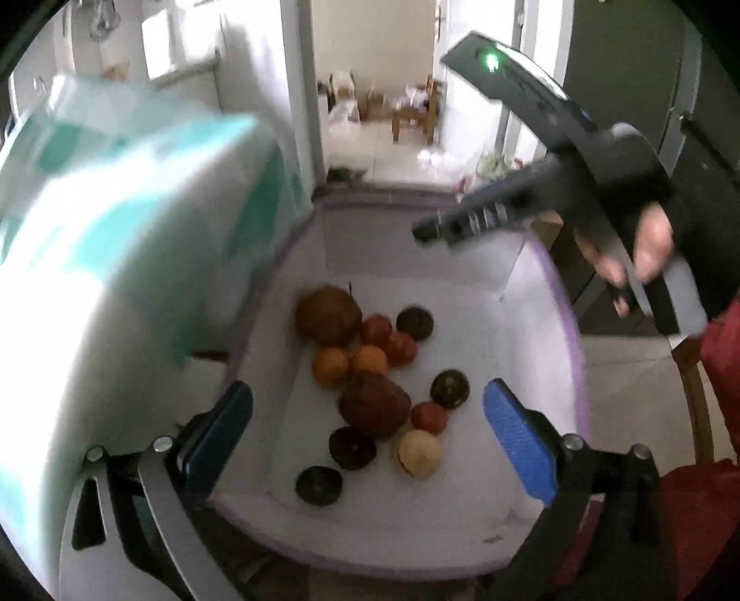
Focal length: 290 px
Report the depth value at the pale fruit seen at [418, 453]. (in inches) Answer: 8.1 inches
Let me know the depth of the spot at pixel [572, 170]. (in inches) Answer: 3.7 inches
Distance from camera: which is greater, the spot at pixel [151, 342] or the white box seen at [570, 370]? Answer: the white box seen at [570, 370]
quick q: the big dark-red fruit seen at [374, 405] farther from cam than the spot at pixel [382, 95]? Answer: no
What's the camera's distance to the spot at pixel [313, 512] (inches)? Answer: 7.7 inches
Need the closer of the spot at pixel [272, 266] and the spot at pixel [436, 303] to the camera. Answer: the spot at pixel [272, 266]
